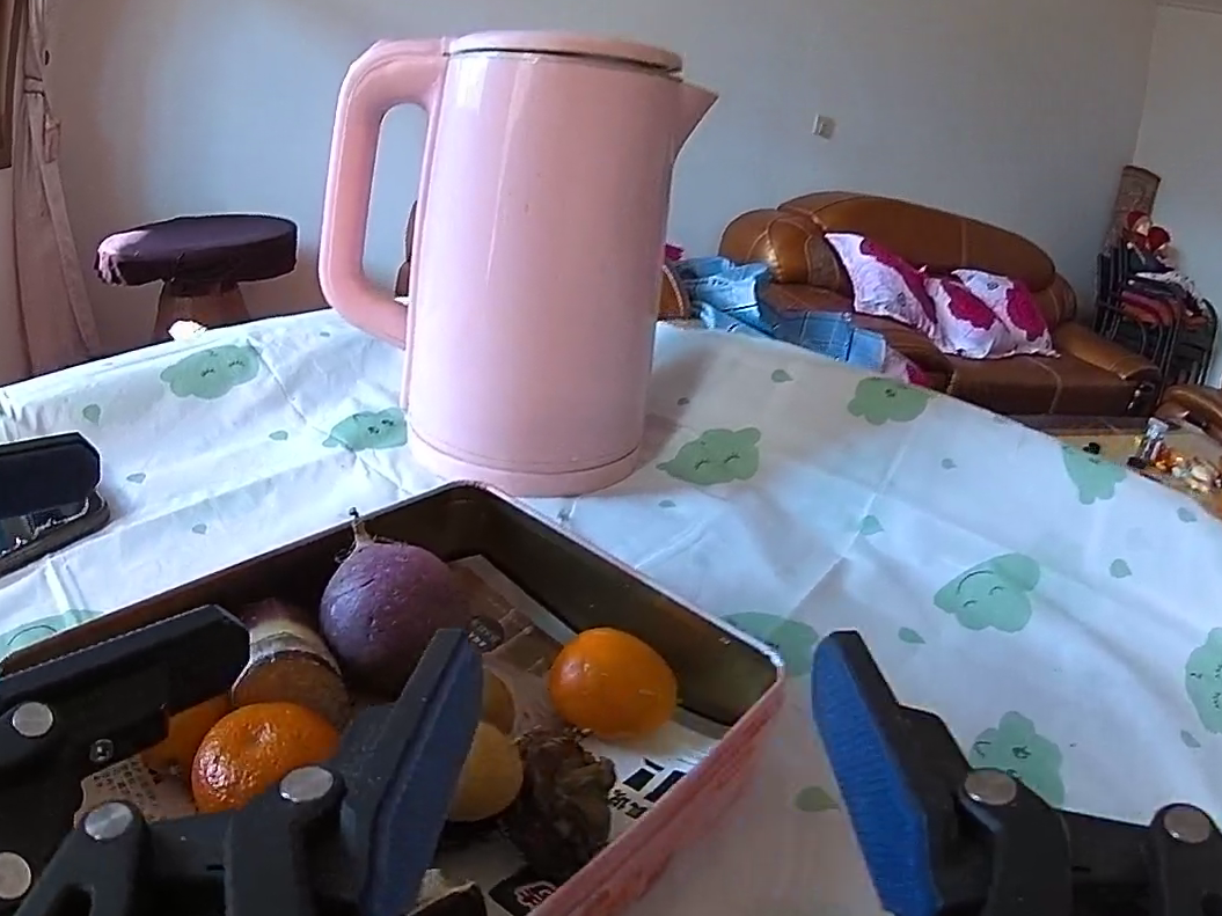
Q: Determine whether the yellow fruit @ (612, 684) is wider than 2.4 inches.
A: no
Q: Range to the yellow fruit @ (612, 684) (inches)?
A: about 8.3 inches
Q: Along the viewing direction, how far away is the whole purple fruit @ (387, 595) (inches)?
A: about 7.9 inches
